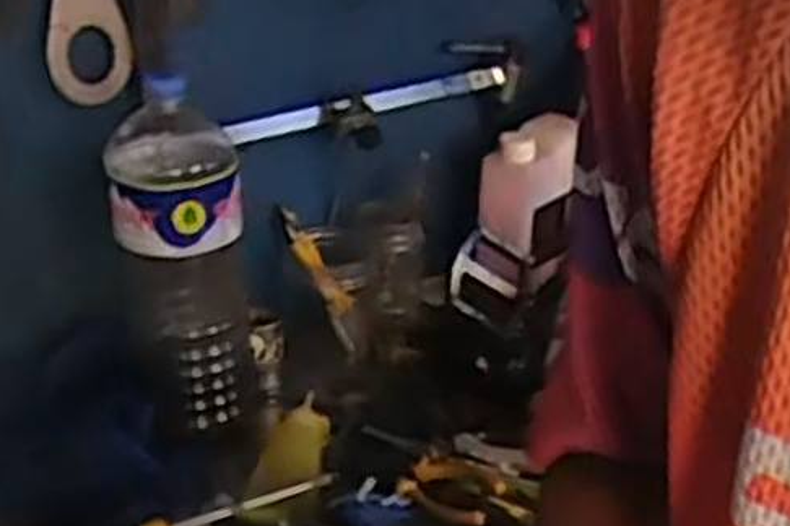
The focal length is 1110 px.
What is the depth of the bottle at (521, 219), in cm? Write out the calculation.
Edge pixels: (554, 113), (491, 324)
Real size ≈ 23.2 cm
Size in pixels = √((554 − 491)² + (324 − 113)²) = 220 px
Depth = focal length × real size ÷ size in pixels = 1110 × 23.2 ÷ 220 = 117.1 cm
